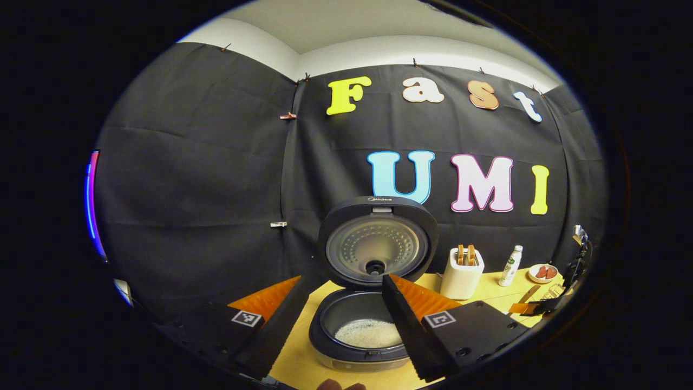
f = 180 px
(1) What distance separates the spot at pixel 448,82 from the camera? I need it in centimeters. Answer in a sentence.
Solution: The range from the camera to the spot at pixel 448,82 is 66.1 centimeters.
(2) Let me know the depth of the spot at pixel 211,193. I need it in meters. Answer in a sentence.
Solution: The range from the camera to the spot at pixel 211,193 is 0.578 meters.
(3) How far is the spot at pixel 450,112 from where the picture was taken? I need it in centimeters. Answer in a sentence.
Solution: The spot at pixel 450,112 sits 69.3 centimeters from the camera.
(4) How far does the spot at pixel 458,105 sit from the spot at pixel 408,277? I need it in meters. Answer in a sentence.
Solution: Going straight from the spot at pixel 408,277 to the spot at pixel 458,105 covers 0.961 meters.
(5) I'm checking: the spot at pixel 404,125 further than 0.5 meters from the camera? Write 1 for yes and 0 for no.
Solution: 1
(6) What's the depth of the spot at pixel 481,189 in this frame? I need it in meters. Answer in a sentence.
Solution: The camera sees the spot at pixel 481,189 at a depth of 0.646 meters.
